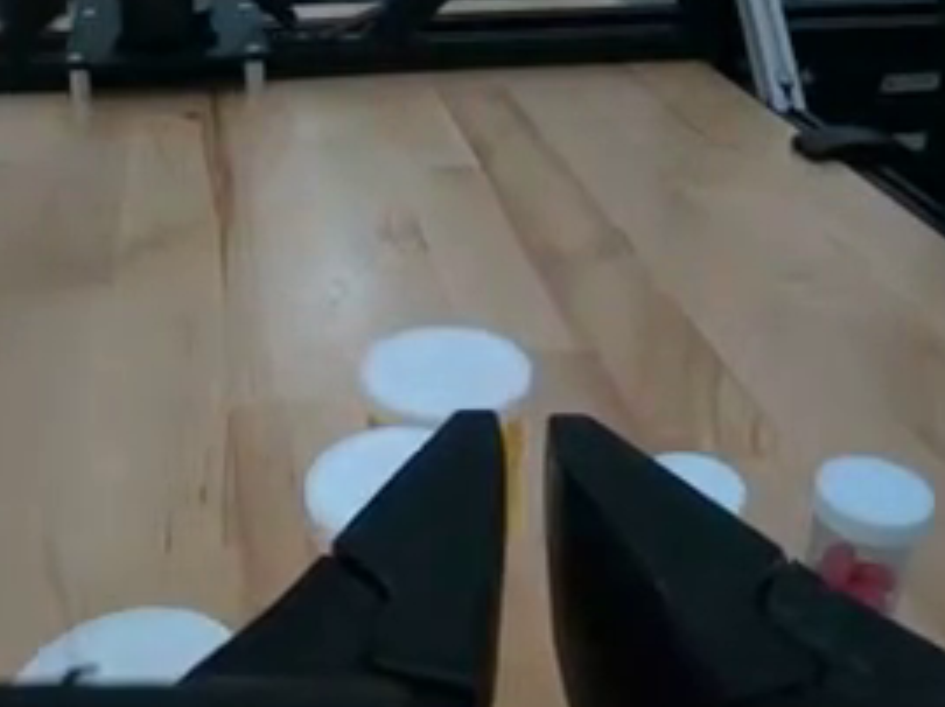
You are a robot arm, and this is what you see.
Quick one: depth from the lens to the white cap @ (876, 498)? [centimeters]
26 cm.
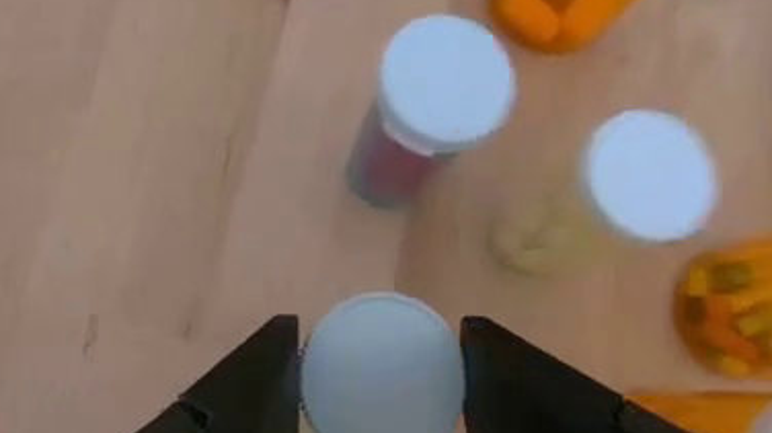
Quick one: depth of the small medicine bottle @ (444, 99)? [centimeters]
13 cm.
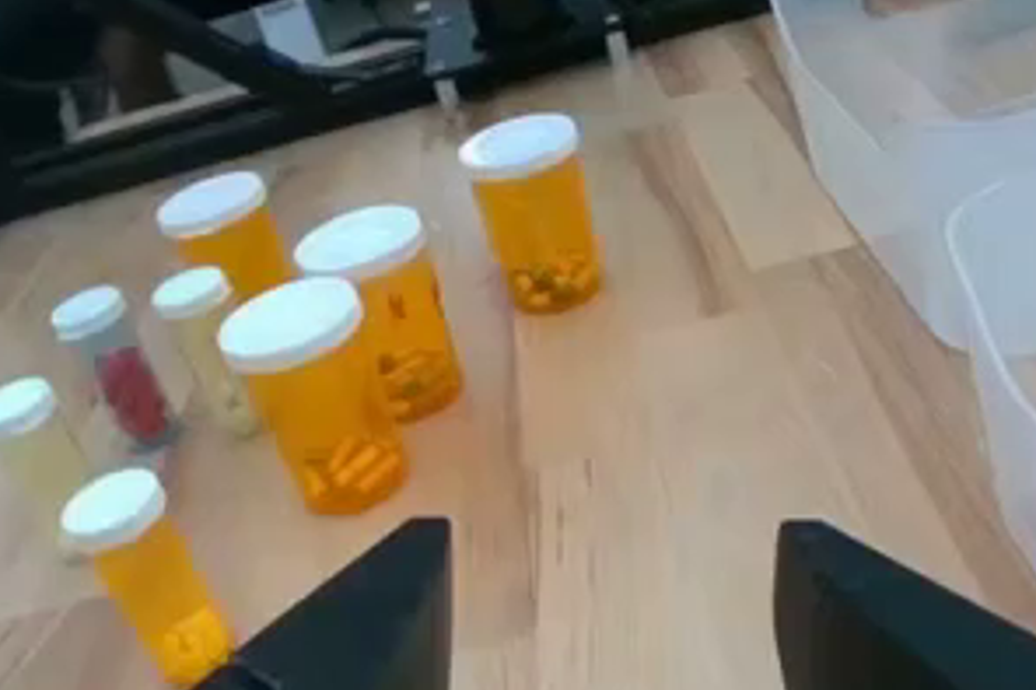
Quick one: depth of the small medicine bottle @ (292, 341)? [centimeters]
34 cm.
